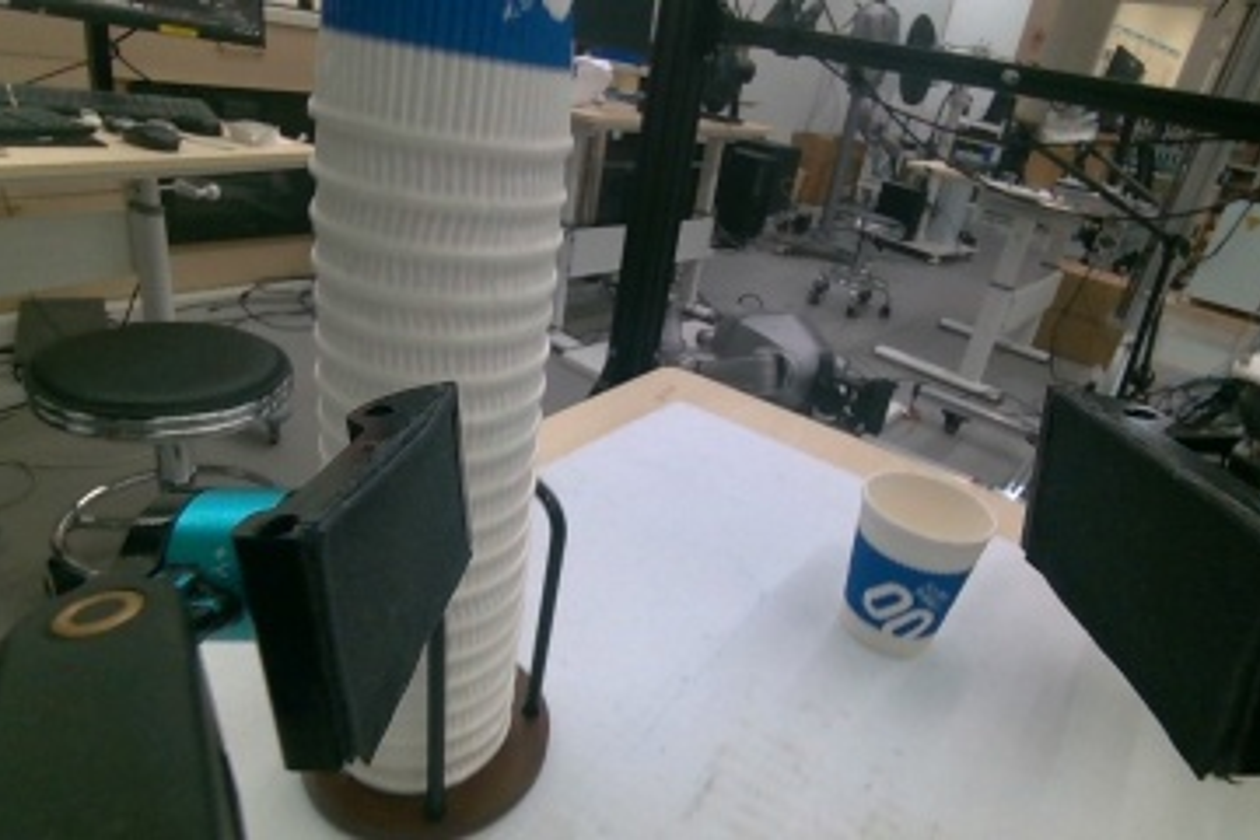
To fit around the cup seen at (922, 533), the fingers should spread 2.4 inches.
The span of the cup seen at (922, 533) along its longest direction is 4.4 inches.
